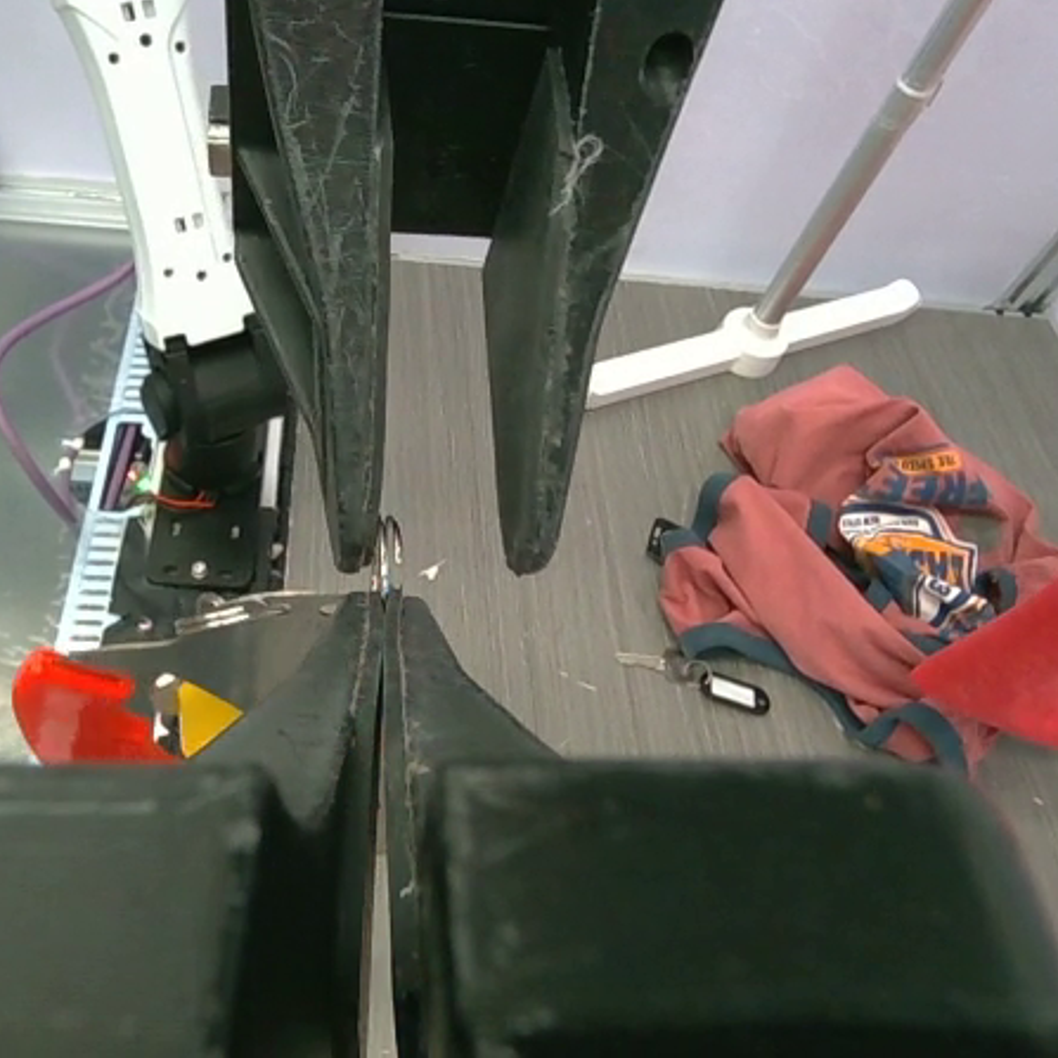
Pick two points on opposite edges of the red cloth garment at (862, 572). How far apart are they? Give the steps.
Actual size ≈ 19.2 cm
Edges: (809, 677), (937, 426)
Apparent size = √((937 - 809)² + (677 - 426)²) = 282 px
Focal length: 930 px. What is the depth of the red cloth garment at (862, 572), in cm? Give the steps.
Distance from the camera = focal length × actual size / apparent size = 930 × 19.2 / 282 = 63.3 cm
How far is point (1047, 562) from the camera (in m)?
0.62
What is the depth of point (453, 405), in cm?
73.0
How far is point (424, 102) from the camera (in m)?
0.17
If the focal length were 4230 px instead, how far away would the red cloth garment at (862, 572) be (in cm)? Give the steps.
Distance from the camera = focal length × actual size / apparent size = 4230 × 19.2 / 282 = 288.0 cm
